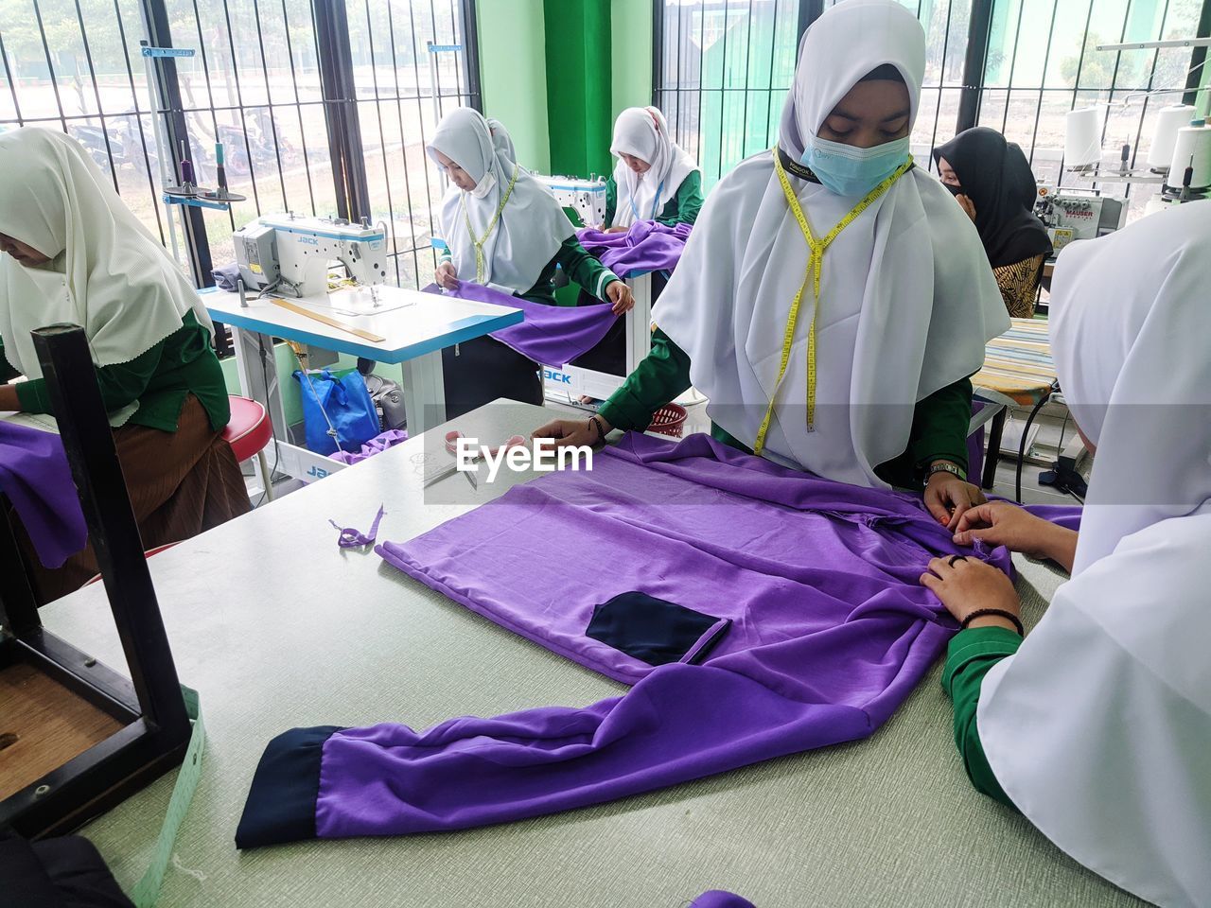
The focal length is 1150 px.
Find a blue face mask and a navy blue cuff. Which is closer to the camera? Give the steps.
Blue face mask: pixel (852, 164), depth ≈ 146.7 cm
Navy blue cuff: pixel (285, 790), depth ≈ 100.8 cm
Comparison: 100.8 < 146.7
Answer: navy blue cuff
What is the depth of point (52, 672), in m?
1.116
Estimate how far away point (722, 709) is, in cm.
107.5
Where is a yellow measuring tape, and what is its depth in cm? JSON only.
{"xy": [814, 276], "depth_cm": 150.9}
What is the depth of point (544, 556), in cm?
132.7
